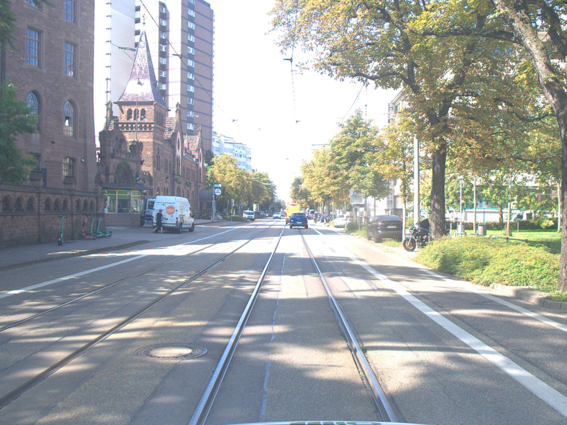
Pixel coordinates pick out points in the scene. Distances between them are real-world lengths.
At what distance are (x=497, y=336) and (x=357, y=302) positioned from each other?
9.74ft

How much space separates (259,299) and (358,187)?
3709cm

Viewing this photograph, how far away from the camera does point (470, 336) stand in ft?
22.8

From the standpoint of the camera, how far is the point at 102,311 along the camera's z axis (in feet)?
28.0

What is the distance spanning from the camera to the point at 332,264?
1682 centimetres

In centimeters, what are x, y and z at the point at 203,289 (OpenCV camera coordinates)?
(-154, 140, 1103)

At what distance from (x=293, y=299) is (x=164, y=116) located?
183 ft

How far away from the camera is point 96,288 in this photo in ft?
37.1

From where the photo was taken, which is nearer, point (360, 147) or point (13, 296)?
point (13, 296)

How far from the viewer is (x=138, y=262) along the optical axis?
17.1m

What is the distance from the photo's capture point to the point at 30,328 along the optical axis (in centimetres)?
742

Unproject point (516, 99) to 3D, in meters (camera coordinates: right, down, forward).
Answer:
(8.49, -3.94, 20.57)

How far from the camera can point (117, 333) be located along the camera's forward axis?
7088 millimetres

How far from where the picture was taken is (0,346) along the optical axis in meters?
6.41

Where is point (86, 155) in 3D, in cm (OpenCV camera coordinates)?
(-1391, -385, 4096)

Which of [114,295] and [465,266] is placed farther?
[465,266]

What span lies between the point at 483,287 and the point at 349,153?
37857mm

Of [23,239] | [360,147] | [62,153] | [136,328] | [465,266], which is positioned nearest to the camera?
[136,328]

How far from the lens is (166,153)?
6575 cm

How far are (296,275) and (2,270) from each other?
24.8 ft

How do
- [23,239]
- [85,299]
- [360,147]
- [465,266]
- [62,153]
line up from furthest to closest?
[360,147] → [62,153] → [23,239] → [465,266] → [85,299]

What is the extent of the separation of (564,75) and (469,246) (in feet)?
21.8
